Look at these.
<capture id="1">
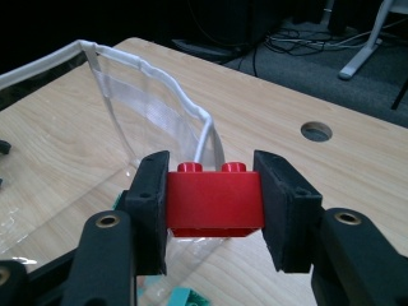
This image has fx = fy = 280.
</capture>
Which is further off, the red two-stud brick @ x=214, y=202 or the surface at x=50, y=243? surface at x=50, y=243
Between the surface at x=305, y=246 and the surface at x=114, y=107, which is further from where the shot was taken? surface at x=114, y=107
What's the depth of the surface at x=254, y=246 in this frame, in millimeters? 343
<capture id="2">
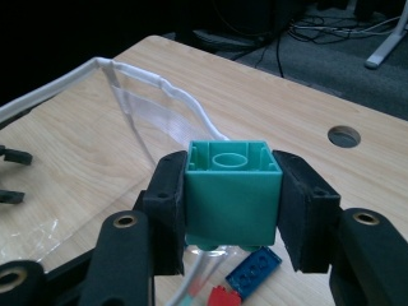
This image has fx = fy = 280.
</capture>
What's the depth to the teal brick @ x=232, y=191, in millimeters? 86
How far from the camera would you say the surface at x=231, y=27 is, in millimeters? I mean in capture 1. 1709
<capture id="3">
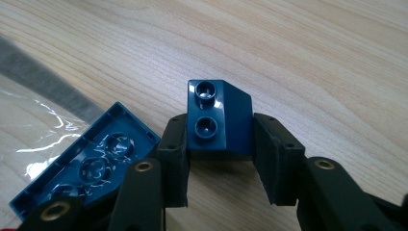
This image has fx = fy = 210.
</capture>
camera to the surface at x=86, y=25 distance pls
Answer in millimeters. 142
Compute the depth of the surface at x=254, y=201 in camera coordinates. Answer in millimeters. 102
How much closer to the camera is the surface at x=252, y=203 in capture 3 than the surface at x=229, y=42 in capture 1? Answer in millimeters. 1693
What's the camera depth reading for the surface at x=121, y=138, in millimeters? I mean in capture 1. 415
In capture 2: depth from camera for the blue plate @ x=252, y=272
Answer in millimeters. 319
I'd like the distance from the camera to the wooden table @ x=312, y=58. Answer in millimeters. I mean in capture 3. 129
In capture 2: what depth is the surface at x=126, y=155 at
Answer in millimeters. 472
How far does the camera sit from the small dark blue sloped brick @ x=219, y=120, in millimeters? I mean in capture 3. 77
